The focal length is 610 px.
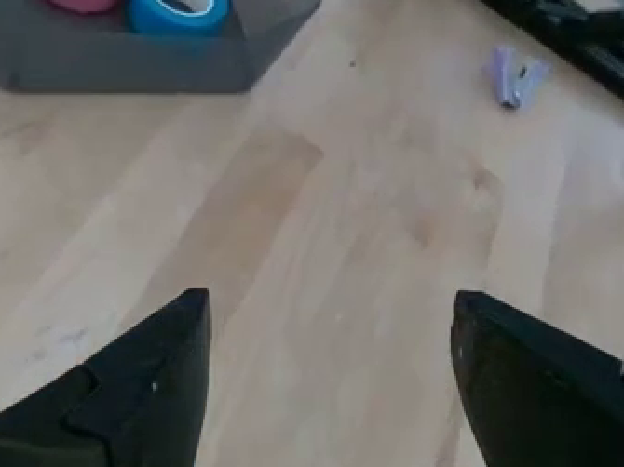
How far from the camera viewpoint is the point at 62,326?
28.7 cm

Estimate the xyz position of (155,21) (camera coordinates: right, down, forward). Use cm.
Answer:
(-9.9, -13.4, 36.8)

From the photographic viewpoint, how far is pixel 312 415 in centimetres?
32.5

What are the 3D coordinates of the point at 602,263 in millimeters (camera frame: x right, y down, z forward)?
(226, 23, 488)

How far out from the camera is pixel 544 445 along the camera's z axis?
80 millimetres

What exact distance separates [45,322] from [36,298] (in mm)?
13

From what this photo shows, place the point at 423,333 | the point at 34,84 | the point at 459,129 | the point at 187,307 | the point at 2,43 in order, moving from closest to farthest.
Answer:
the point at 187,307 → the point at 2,43 → the point at 34,84 → the point at 423,333 → the point at 459,129

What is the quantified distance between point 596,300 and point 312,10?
0.30 m

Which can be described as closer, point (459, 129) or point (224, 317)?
point (224, 317)

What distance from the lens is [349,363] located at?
0.35m

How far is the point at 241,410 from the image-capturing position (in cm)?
30.9

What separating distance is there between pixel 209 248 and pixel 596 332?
29.1 centimetres

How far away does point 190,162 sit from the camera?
362 mm

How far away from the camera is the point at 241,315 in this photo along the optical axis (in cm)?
33.2

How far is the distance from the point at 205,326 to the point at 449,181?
381mm

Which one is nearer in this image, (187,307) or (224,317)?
(187,307)

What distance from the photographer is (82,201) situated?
319mm

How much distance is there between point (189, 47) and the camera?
34.1 cm

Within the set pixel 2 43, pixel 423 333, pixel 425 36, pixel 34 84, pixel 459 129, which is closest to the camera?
pixel 2 43

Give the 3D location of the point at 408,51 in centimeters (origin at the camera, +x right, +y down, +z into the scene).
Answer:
(8.0, -15.4, 50.6)

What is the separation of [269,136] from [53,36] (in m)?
0.15

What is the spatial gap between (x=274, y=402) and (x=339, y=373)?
0.145ft
